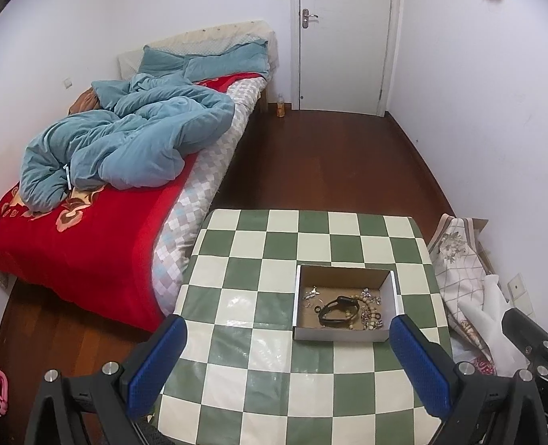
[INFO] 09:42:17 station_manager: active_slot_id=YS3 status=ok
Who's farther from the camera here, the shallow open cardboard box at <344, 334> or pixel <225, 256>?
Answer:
pixel <225, 256>
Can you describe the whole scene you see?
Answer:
I'm looking into a bedroom with white walls, a dark reddish-brown floor and a closed door at the far end. On the left is an unmade bed with rumpled blue bedding and a red cover, and in front of me a green and white surface holds a shallow open box with a dark curved item and small metallic pieces inside. Two blue and black gripper parts reach in from the lower edges, and some patterned fabric is bunched up on the right.
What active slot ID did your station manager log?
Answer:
The active slot ID is YS3.
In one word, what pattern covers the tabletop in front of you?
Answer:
Checkered
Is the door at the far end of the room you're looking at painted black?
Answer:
No, the door at the far end is white.
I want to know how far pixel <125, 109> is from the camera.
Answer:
1031 mm
